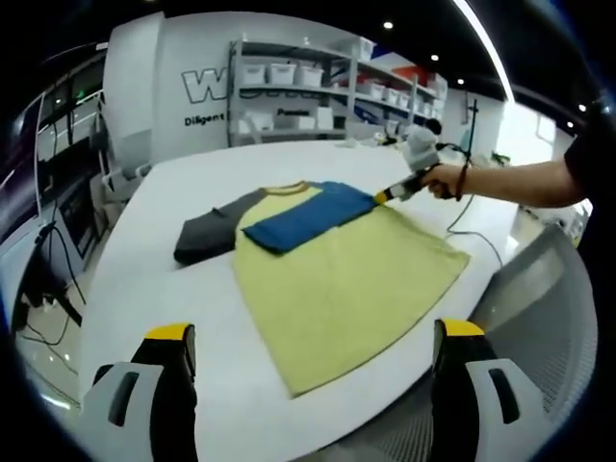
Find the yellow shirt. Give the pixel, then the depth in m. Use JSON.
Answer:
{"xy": [337, 289], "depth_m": 0.248}

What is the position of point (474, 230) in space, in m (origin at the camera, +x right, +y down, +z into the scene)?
(0.406, 0.000, 0.395)

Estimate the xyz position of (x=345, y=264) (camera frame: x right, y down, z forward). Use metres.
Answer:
(0.047, 0.048, 0.288)

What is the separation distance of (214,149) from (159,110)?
0.971 m

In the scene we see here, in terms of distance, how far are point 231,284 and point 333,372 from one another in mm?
164

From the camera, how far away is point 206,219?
14.16 inches

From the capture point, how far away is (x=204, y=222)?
13.68 inches

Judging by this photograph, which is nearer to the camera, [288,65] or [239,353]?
[239,353]

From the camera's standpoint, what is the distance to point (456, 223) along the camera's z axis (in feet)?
1.374

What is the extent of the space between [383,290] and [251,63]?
9.715 feet

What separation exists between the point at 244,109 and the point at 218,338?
9.231 ft

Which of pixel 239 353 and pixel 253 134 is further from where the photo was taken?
pixel 253 134

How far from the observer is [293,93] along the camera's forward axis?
2487 millimetres

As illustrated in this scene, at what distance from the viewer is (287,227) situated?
0.350 m

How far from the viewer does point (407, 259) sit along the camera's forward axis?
0.301 m

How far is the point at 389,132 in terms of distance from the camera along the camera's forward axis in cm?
307.5

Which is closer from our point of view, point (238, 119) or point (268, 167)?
point (268, 167)

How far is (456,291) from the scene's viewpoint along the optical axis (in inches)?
9.48
